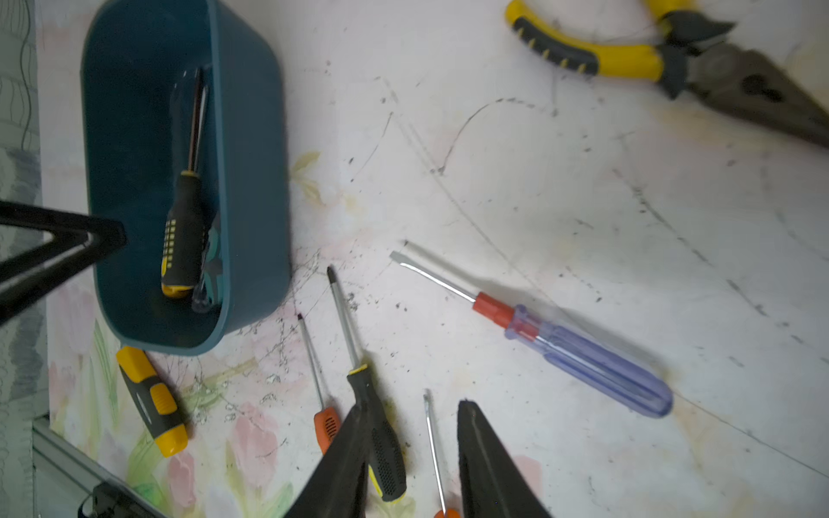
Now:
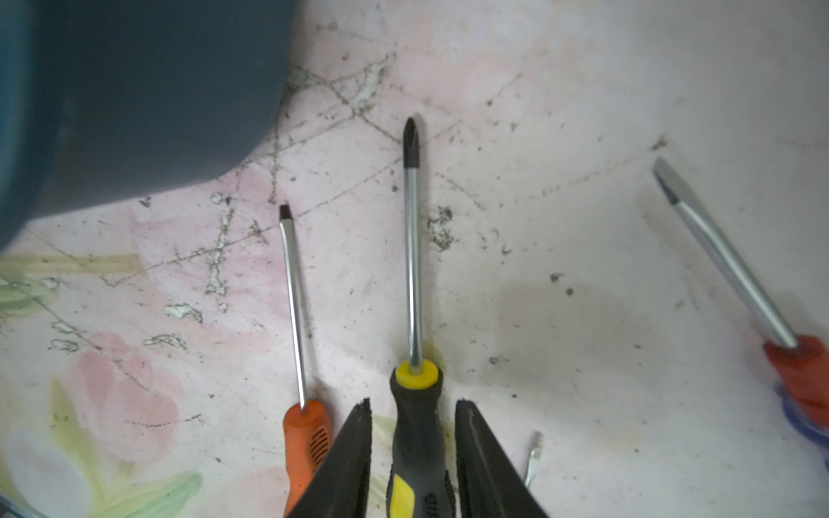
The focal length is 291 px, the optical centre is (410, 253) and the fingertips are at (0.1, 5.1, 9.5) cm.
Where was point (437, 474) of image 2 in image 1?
[376, 419]
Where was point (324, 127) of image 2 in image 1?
[305, 280]
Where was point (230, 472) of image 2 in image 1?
[304, 475]
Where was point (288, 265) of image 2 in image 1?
[305, 339]
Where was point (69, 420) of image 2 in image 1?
[232, 466]
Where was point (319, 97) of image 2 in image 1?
[302, 270]
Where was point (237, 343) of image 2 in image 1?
[294, 387]
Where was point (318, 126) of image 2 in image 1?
[304, 280]
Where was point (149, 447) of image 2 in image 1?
[267, 471]
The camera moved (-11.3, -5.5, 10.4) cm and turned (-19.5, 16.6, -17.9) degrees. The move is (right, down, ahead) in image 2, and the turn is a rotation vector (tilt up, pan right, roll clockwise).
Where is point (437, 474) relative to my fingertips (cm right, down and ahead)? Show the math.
In image 1: (376, 419)
Lens distortion: small
With the camera's turn undone = (376, 419) rotated by (19.5, -16.6, 17.9) degrees = (260, 285)
Shift in y = 285 - 474 = -189 px
Pixels from centre = 285 - 253 = 32 px
Depth = (focal length * move down - pixels from centre * move ahead) / shift = (291 * (-5.5) - 32 * 10.4) / (-189) = (-1600.5 - 332.8) / (-189) = -1933.3 / (-189) = 10.2 cm
Right of the camera: about 1.0 cm
Down from the camera: about 7.2 cm
From the fingertips = (right, down, depth) - fingertips = (1.0, 7.2, 10.2) - (0.1, 5.1, 9.5) = (0.9, 2.1, 0.7) cm
Would the fingertips close on that exact spot? no
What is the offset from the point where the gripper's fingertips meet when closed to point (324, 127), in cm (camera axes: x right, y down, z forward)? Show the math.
In image 1: (305, 280)
Lens distortion: small
With the camera's turn undone = (305, 280) rotated by (19.5, -16.6, 17.9) degrees = (200, 118)
Shift in x = 200 - 324 = -124 px
Pixels from centre = 200 - 410 = -210 px
Depth = (focal length * move right - pixels from centre * move ahead) / shift = (291 * (-11.3) - (-210) * 10.4) / (-124) = (-3288.3 - (-2184)) / (-124) = -1104.3 / (-124) = 8.9 cm
Right of the camera: about -2.6 cm
Down from the camera: about -3.6 cm
From the fingertips = (right, down, depth) - fingertips = (-2.6, -3.6, 8.9) - (0.1, 5.1, 9.5) = (-2.7, -8.7, -0.6) cm
Would the fingertips close on that exact spot? no
